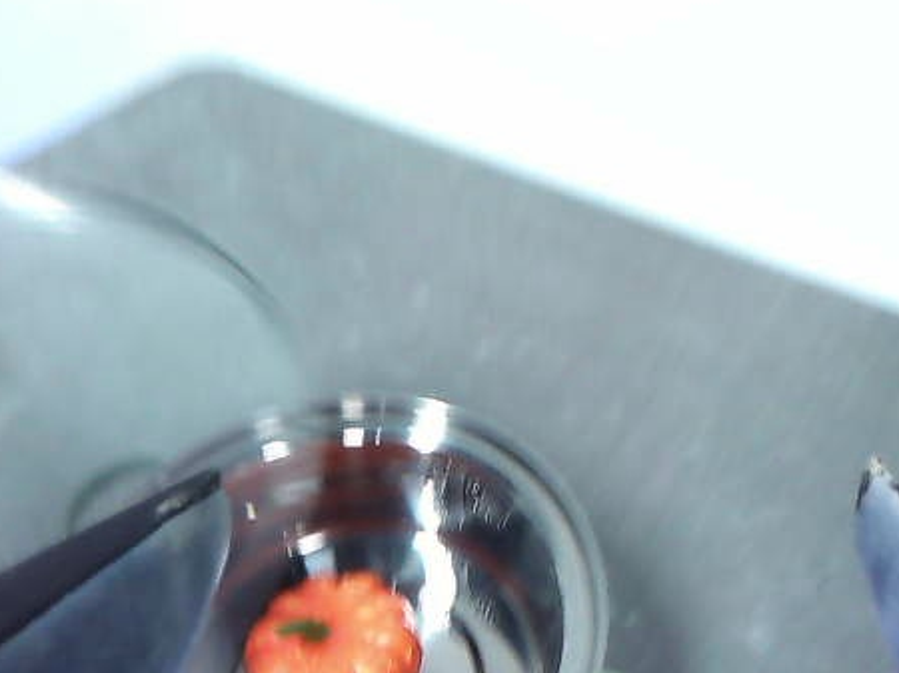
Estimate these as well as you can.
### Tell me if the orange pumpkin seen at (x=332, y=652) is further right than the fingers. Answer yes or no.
No.

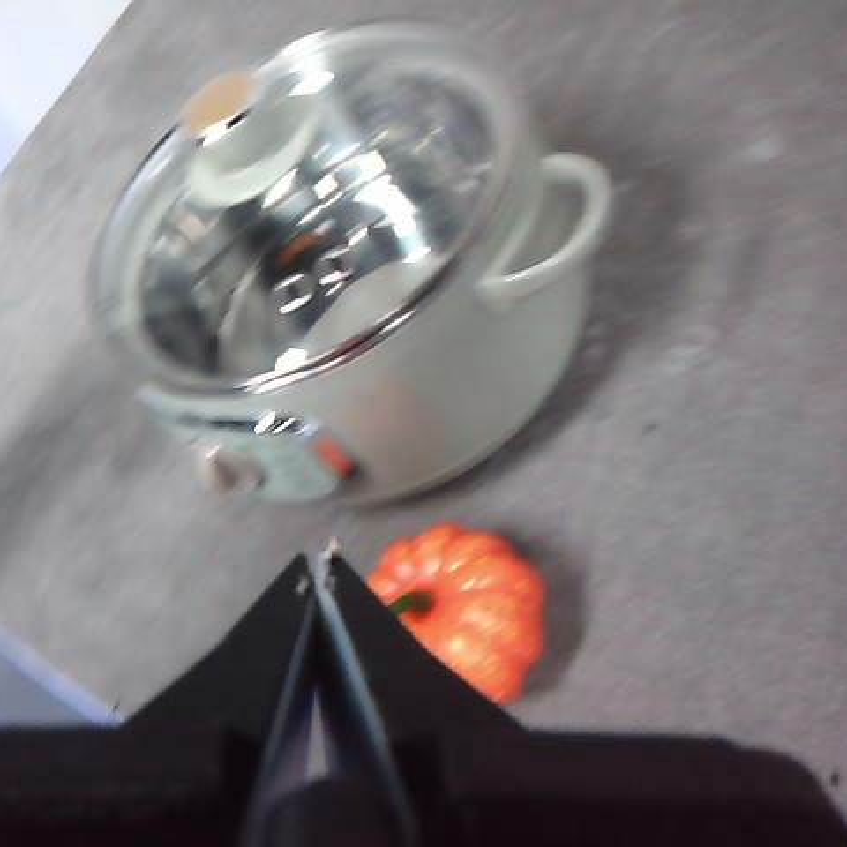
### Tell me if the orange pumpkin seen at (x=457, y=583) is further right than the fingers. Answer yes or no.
Yes.

